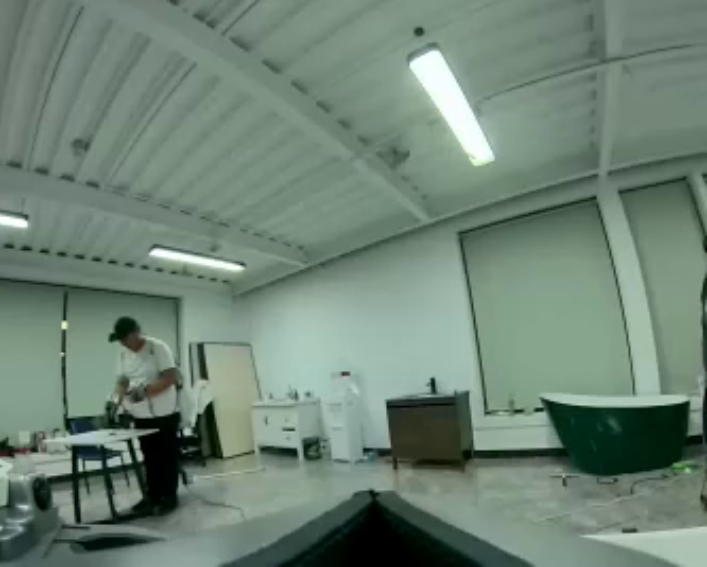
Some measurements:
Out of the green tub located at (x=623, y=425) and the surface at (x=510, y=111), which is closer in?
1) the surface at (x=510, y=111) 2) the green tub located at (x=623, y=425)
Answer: 2
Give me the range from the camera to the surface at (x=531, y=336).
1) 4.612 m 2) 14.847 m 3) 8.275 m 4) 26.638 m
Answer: 1
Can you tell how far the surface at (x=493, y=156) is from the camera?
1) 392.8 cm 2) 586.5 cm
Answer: 1
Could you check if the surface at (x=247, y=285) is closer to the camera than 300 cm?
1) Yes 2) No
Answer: 2
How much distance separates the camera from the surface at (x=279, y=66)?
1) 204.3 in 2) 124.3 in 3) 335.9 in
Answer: 2
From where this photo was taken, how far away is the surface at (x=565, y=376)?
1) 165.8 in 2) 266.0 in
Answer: 1
